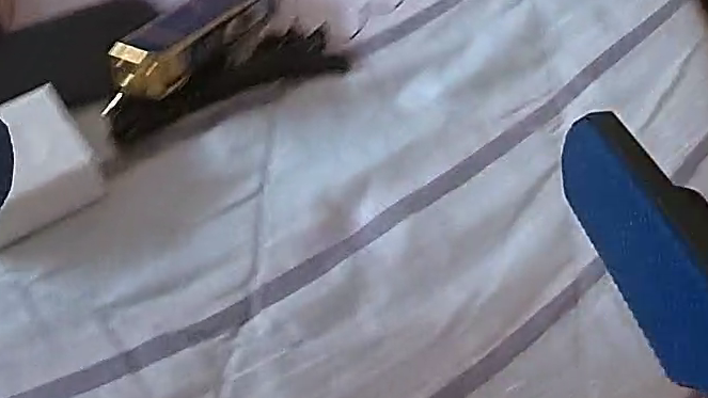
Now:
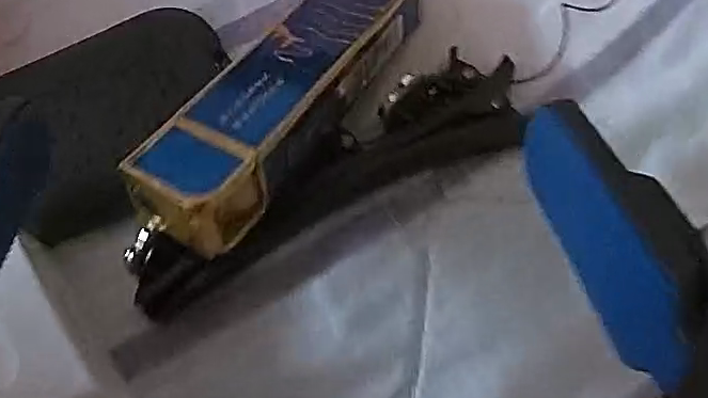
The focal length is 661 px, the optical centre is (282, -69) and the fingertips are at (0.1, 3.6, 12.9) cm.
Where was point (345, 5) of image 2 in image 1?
out of view
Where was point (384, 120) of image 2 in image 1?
[250, 54]
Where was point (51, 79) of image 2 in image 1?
[62, 25]
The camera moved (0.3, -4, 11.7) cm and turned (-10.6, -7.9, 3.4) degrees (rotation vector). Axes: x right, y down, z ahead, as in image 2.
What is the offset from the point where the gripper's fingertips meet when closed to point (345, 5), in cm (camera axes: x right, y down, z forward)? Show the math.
In image 1: out of view, so can't triangulate
Depth ≈ 14.0 cm
Right of the camera = (x − centre x) × depth ÷ focal length = (345 − 282) × 14.0 ÷ 661 = 1.3 cm
Down from the camera = (y − centre y) × depth ÷ focal length = (5 − (-69)) × 14.0 ÷ 661 = 1.6 cm
Offset = (right, down, depth) − fingertips = (1.3, 1.6, 14.0) − (0.1, 3.6, 12.9) = (1.2, -2.0, 1.1) cm
Is that point where the fingertips would close? no
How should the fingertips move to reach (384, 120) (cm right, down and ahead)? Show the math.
In image 1: (250, 54)
Lens distortion: small
Corrected for the turn = (250, 54) rotated by (10.6, 7.9, -3.4) degrees = (345, -71)
Shift in y = -71 − 120 = -191 px
Pixels from centre = -71 − (-69) = -2 px
Depth = (focal length × move down − pixels from centre × move ahead) ÷ shift = (661 × (-4) − (-2) × 11.7) ÷ (-191) = (-2644 − (-23.4)) ÷ (-191) = -2620.6 ÷ (-191) = 13.7 cm
Right of the camera ≈ 2.2 cm
Down from the camera ≈ 4.1 cm
Offset = (right, down, depth) − fingertips = (2.2, 4.1, 13.7) − (0.1, 3.6, 12.9) = (2.1, 0.5, 0.8) cm
Is that point where the fingertips would close? maybe
